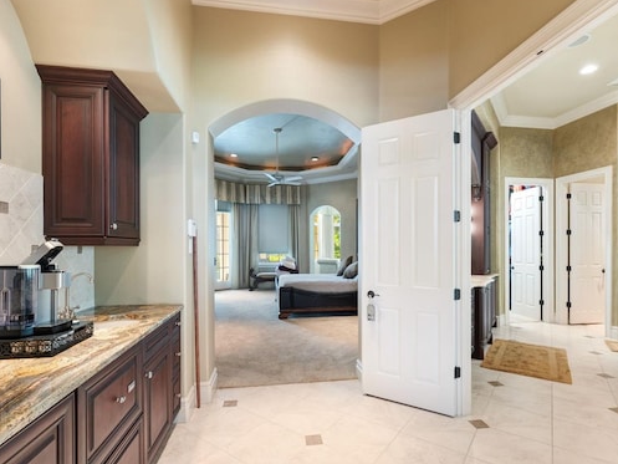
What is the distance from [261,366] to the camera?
370cm

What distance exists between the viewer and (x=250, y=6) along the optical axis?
116 inches

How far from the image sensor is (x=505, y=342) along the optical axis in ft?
14.4

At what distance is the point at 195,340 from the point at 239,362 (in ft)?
3.80

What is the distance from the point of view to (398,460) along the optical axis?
2074 mm

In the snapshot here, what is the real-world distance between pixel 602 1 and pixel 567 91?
12.6 ft

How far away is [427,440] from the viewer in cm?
226

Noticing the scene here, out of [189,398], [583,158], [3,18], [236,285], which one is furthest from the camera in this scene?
[236,285]

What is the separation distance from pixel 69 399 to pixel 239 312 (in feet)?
17.9

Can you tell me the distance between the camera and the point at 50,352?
1.42 m

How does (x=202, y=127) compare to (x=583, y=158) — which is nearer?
(x=202, y=127)

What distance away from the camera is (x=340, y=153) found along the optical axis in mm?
7993

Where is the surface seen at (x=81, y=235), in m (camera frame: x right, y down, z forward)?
(-1.35, 0.02, 2.05)

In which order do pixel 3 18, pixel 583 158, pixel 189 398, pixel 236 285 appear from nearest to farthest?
pixel 3 18
pixel 189 398
pixel 583 158
pixel 236 285

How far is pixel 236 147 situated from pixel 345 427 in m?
6.26

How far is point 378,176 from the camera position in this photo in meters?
2.90

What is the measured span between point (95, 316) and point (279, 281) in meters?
4.45

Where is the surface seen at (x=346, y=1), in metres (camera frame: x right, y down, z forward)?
(0.33, -2.04, 2.98)

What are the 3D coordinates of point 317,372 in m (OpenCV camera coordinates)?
(0.09, 1.47, 3.50)

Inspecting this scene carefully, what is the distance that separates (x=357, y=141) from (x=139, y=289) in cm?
231

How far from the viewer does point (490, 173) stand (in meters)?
5.26

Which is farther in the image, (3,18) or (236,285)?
(236,285)
